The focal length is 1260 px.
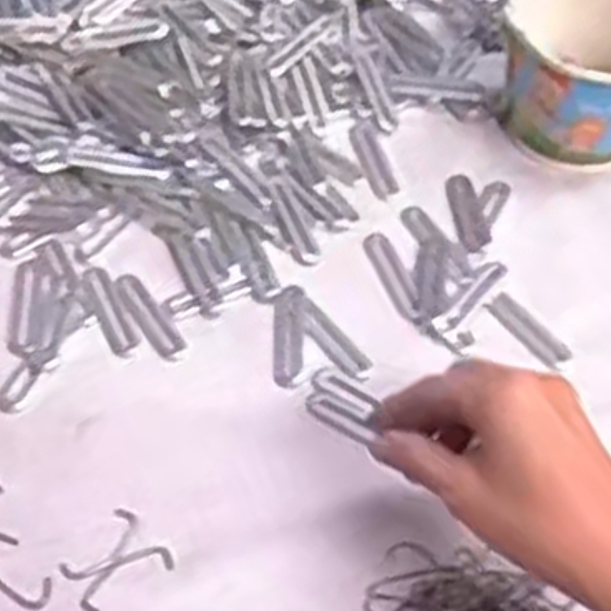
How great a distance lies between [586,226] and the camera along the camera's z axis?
670mm

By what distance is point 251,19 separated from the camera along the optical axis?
741 mm

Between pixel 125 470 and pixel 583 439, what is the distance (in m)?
0.217

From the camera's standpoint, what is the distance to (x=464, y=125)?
2.376 ft

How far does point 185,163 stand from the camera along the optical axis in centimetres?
68.0

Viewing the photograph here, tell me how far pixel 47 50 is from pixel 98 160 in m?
0.079

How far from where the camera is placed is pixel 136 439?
0.579 metres

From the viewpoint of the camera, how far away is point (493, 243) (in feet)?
2.165

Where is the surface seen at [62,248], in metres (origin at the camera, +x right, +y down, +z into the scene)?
(-0.124, -0.029, 0.653)

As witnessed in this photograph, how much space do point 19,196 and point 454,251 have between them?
228 millimetres

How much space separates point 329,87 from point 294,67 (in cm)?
2.3

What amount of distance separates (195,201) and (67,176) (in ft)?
0.227

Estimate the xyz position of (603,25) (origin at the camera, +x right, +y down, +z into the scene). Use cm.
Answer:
(16.9, -15.8, 72.1)

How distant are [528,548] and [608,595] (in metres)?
0.034

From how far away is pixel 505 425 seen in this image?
0.451 metres

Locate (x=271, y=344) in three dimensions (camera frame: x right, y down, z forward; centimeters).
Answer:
(-1.7, 1.9, 61.9)

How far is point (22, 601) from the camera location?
52.3cm

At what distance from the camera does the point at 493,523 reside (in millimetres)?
456
